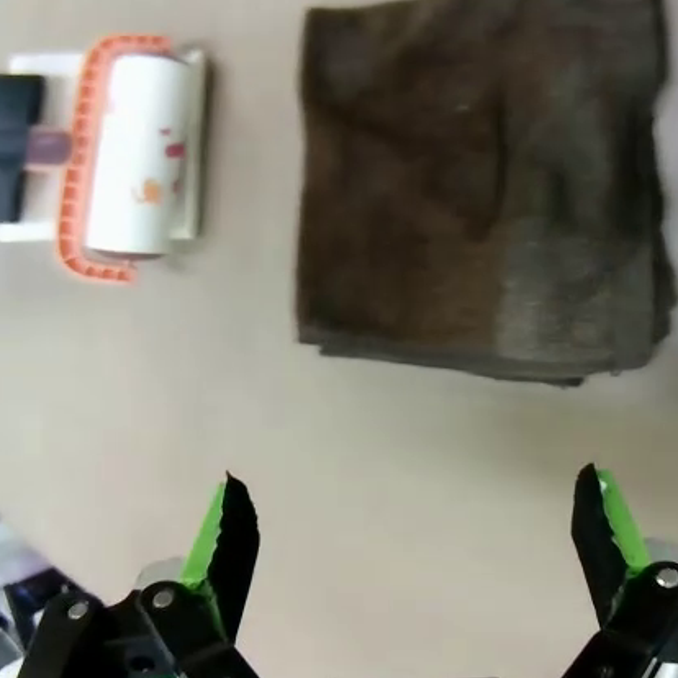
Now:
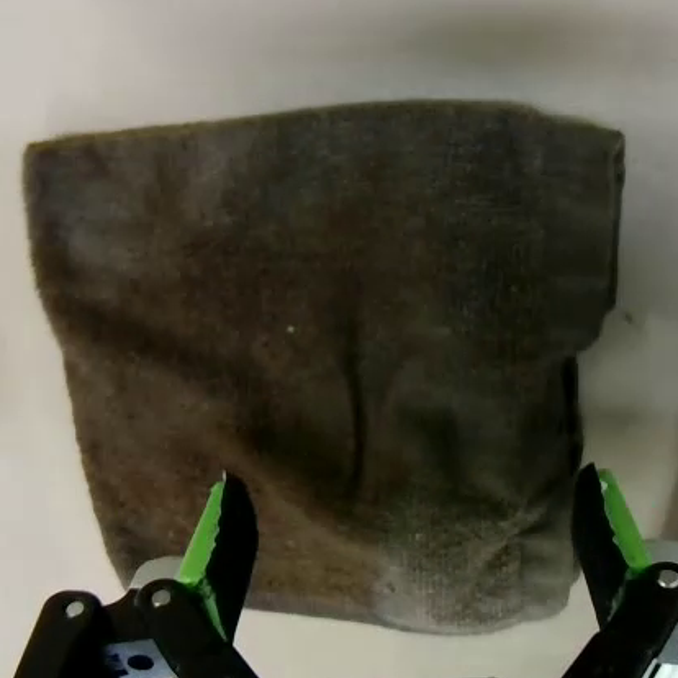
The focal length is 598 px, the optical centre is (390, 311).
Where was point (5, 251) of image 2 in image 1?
[274, 91]
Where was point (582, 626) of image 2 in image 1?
[673, 414]
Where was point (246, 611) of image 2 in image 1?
[392, 387]
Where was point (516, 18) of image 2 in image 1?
out of view
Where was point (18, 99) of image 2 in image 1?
out of view
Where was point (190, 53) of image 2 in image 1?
out of view
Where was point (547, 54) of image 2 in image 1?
out of view
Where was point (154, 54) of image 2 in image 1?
out of view
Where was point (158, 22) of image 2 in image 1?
out of view
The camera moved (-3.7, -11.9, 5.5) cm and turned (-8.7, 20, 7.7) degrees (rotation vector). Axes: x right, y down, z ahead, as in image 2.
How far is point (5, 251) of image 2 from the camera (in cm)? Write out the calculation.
Same point in image 1: (274, 91)
Lens distortion: too large to triangulate
Depth by eye ≈ 18.0 cm
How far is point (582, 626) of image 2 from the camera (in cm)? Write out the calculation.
Same point in image 1: (673, 414)
Lens distortion: too large to triangulate
Depth by eye ≈ 18.9 cm
